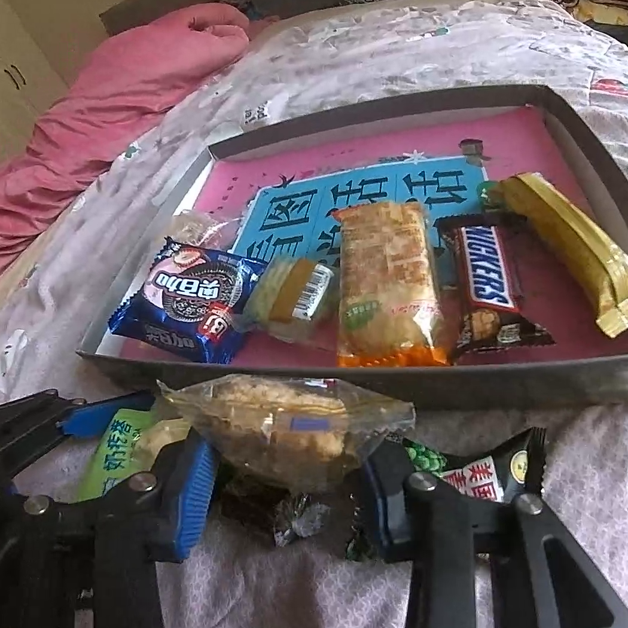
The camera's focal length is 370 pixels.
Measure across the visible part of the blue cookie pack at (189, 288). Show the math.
Real span ~ 5.7 cm
Opposite edges: (170, 353), (201, 248)
Apparent span = sqrt((201 - 170)**2 + (353 - 248)**2) = 109 px
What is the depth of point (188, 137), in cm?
41.9
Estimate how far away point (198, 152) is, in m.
0.390
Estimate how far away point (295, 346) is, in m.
0.165
